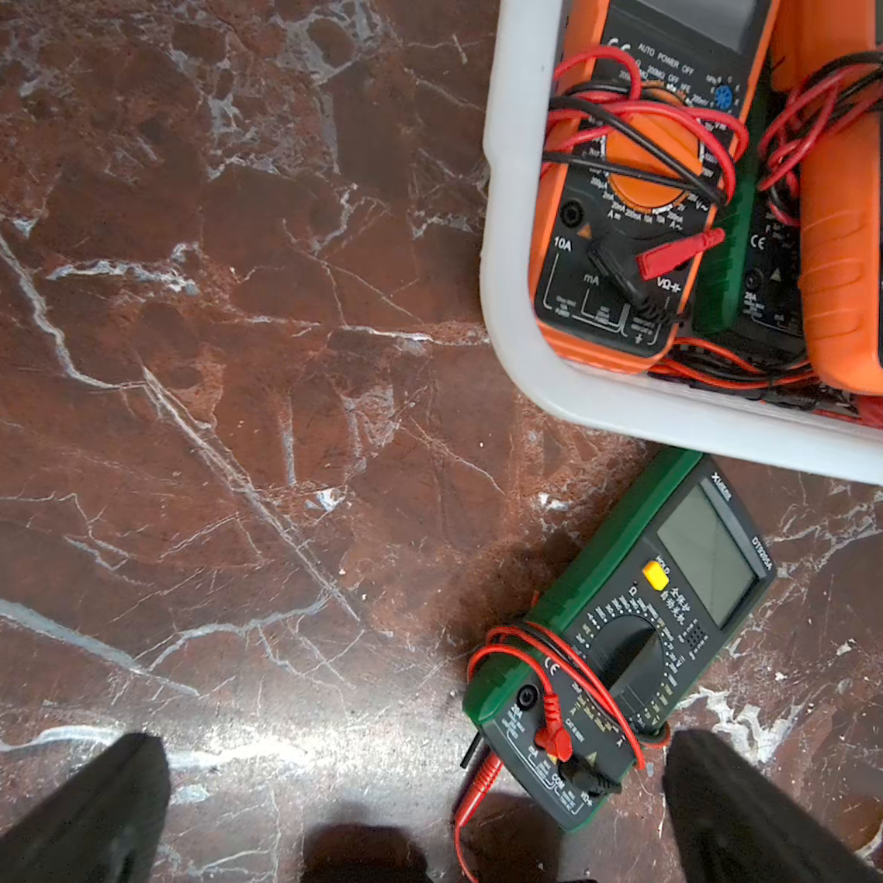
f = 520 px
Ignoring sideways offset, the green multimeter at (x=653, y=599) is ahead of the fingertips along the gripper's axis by 13 cm.
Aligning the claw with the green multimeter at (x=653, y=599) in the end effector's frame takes 11 cm to the right and 8 cm down.
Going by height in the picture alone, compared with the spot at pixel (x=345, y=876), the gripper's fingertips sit higher.
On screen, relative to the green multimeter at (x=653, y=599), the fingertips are lower.
